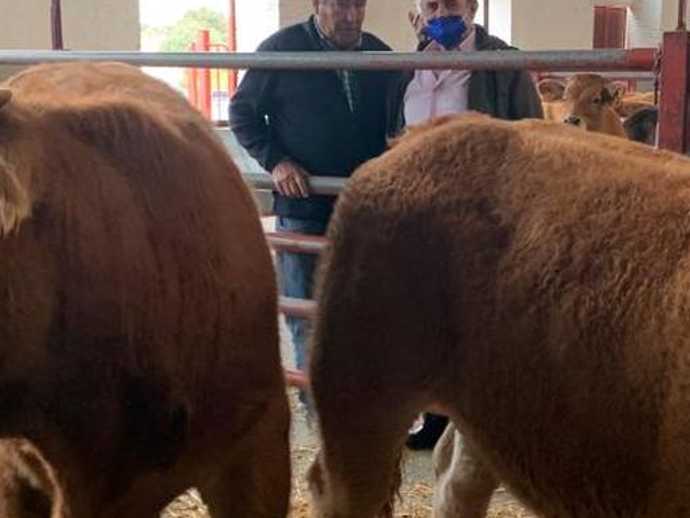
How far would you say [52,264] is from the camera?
86.9 inches

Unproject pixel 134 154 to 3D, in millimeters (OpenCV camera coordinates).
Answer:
(-417, -207, 2382)

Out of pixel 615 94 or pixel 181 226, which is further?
pixel 615 94

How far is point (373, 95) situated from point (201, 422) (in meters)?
2.59

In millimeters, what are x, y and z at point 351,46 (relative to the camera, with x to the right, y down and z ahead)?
(30, -854, 4737)

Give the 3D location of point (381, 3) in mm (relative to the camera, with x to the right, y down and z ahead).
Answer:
(533, -3564, 16432)

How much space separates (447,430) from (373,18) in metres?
13.5

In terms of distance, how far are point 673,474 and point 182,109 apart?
163cm

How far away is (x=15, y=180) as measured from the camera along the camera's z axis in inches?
78.4

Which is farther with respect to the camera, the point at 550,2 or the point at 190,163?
the point at 550,2

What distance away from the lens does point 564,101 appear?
8208mm

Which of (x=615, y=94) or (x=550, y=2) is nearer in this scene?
(x=615, y=94)

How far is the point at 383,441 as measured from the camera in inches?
109

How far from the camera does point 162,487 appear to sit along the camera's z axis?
7.79ft

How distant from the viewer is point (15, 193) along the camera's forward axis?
199 centimetres

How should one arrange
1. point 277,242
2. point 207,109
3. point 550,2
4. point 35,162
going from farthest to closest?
1. point 550,2
2. point 207,109
3. point 277,242
4. point 35,162

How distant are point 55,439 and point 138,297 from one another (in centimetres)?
31

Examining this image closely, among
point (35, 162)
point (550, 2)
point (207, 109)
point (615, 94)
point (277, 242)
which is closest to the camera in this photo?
point (35, 162)

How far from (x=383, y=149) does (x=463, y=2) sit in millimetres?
683

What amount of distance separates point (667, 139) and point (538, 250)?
1.29 m

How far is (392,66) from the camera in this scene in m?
3.88

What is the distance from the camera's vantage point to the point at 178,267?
93.0 inches

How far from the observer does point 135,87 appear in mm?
3078
